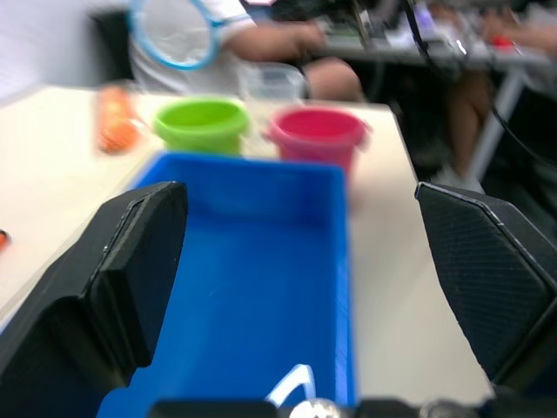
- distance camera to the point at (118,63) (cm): 93.6
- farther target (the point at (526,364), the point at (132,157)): point at (132,157)
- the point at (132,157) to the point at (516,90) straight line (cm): 137.0
